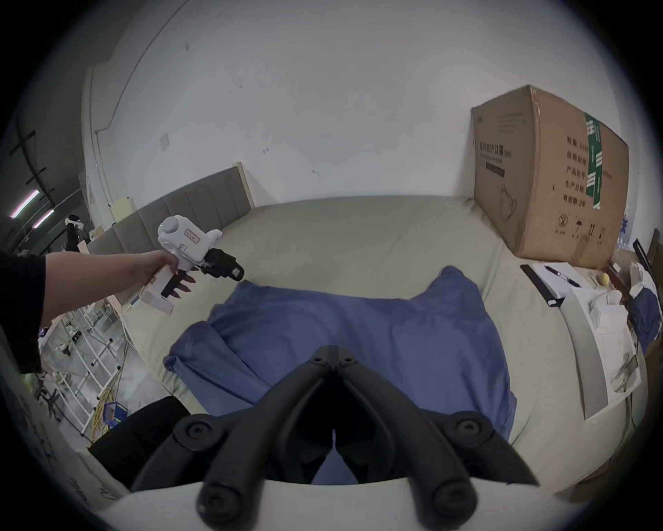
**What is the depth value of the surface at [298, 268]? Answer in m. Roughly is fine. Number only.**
0.55

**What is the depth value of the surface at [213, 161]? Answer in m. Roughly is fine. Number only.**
1.32

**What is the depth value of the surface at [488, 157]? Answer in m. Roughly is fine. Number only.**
0.57

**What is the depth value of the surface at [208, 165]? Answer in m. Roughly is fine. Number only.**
1.36

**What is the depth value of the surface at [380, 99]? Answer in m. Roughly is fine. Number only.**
0.75

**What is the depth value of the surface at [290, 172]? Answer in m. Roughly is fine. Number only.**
1.19

